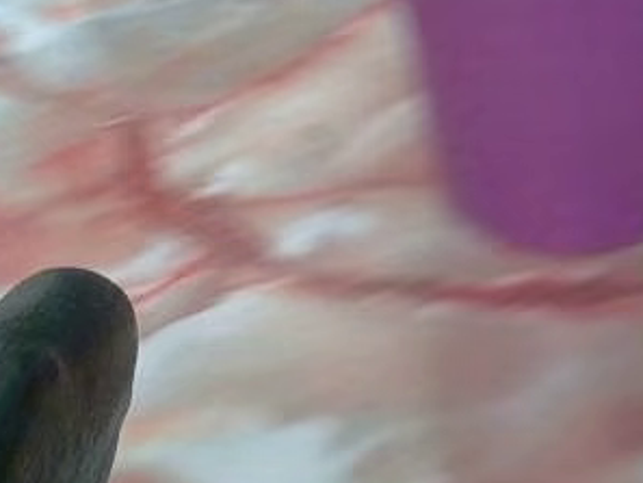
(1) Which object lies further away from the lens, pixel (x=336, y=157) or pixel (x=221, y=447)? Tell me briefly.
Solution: Pixel (x=336, y=157) is farther.
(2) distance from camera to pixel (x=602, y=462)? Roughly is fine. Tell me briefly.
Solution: I'd estimate 0.15m.
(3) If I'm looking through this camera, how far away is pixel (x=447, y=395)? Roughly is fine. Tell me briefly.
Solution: Around 0.16m.
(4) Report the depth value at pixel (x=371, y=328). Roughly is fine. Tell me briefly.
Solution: I'd estimate 0.18m.
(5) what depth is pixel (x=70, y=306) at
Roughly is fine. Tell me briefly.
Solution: 0.09m or so.
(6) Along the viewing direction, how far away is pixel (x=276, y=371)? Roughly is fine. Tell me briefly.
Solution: It's 0.18m away.
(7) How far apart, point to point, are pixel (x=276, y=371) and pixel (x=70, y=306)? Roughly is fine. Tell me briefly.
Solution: 0.09m
